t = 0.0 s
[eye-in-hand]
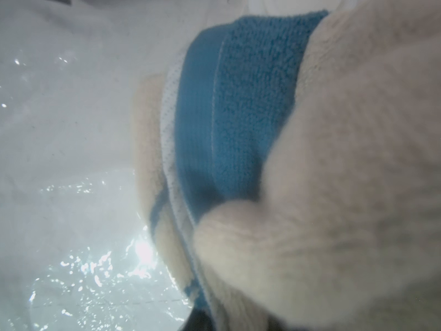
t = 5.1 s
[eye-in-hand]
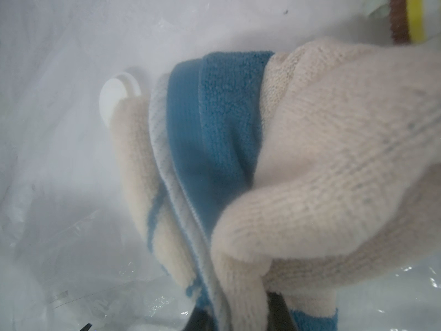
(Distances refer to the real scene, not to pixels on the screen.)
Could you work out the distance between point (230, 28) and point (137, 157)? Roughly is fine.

4in

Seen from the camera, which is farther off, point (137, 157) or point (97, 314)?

Point (97, 314)

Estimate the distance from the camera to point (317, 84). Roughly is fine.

3in

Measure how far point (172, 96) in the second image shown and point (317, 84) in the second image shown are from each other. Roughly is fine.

2in

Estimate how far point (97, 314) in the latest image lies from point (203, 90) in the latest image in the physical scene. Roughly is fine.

10in

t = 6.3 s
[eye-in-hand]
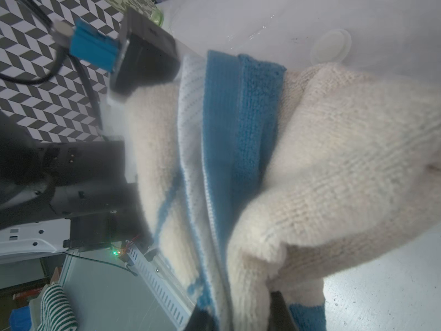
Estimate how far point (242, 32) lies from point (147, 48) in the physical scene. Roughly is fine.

13in

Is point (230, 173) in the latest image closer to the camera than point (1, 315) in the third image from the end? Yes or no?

Yes

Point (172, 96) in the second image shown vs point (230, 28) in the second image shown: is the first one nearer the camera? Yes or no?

Yes

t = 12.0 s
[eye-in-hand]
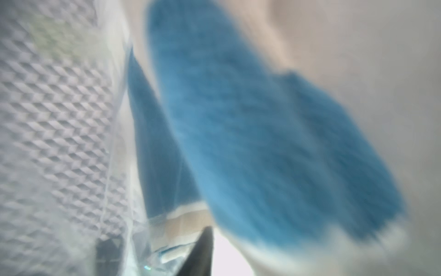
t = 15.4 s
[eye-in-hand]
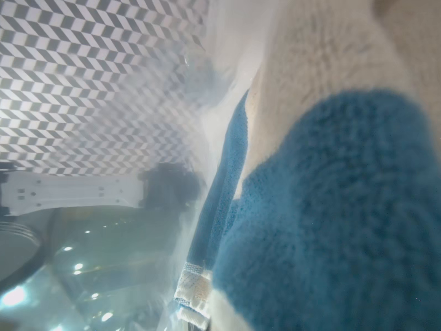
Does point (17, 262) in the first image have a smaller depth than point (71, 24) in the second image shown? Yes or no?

Yes

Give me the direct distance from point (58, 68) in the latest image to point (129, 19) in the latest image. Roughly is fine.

7in

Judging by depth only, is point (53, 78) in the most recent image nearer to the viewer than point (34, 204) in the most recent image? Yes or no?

No

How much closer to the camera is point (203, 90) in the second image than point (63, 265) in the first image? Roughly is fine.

2in

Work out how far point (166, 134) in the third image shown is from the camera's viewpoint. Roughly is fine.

3in

